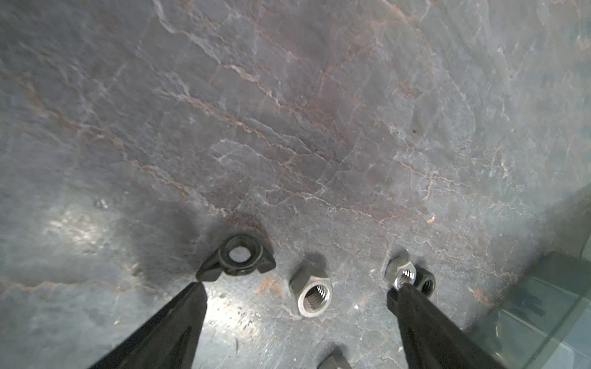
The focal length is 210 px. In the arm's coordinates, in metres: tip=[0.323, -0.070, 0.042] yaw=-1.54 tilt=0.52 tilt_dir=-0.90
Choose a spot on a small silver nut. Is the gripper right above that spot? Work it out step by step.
Small silver nut: pixel (310, 285)
Where the gripper would land: (277, 261)
Offset right in the picture ≈ 0.016 m
Offset up in the picture ≈ -0.010 m
Picture right, in the arm's axes = (cos(yaw), sin(yaw)) = (cos(-1.54), sin(-1.54)) = (0.031, -1.000)
Picture up, in the arm's axes = (-sin(yaw), cos(yaw)) = (1.000, 0.031)
Move = offset right * picture right + offset up * picture up = 0.016 * (0.031, -1.000) + (-0.010) * (1.000, 0.031) = (-0.010, -0.016) m
New position = tip + move = (0.323, -0.070) + (-0.010, -0.016) = (0.313, -0.086) m
Length of the move = sqrt((-0.010)^2 + (-0.016)^2) = 0.019 m
Lined up (within 0.02 m)? 0.019 < 0.02, so yes
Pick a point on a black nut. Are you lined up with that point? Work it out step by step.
Black nut: pixel (425, 278)
Where the gripper would land: (277, 261)
Offset right in the picture ≈ 0.118 m
Offset up in the picture ≈ -0.034 m
Picture right, in the arm's axes = (cos(yaw), sin(yaw)) = (cos(-1.54), sin(-1.54)) = (0.031, -1.000)
Picture up, in the arm's axes = (-sin(yaw), cos(yaw)) = (1.000, 0.031)
Move = offset right * picture right + offset up * picture up = 0.118 * (0.031, -1.000) + (-0.034) * (1.000, 0.031) = (-0.030, -0.119) m
New position = tip + move = (0.323, -0.070) + (-0.030, -0.119) = (0.293, -0.189) m
Length of the move = sqrt((-0.030)^2 + (-0.119)^2) = 0.123 m
Lined up (within 0.02 m)? 0.123 >= 0.02, so no
